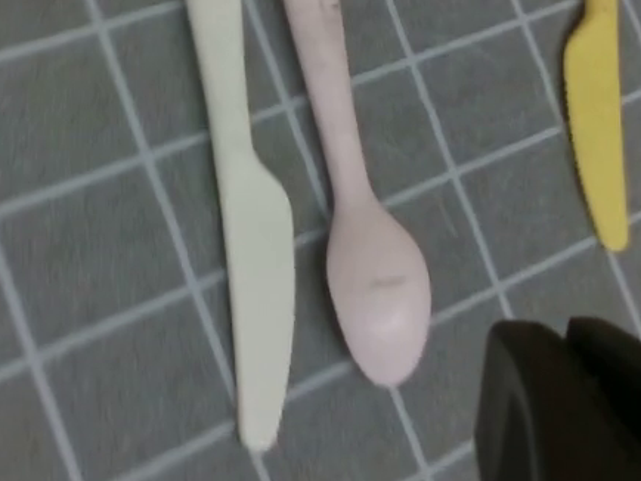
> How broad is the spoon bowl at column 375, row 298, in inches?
Just about 1.2 inches.
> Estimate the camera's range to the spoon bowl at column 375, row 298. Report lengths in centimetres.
Around 26.5 centimetres.
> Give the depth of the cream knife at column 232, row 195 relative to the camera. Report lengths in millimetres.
Looks like 262 millimetres.
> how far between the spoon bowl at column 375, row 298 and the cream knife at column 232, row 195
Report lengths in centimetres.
It comes to 5.3 centimetres.
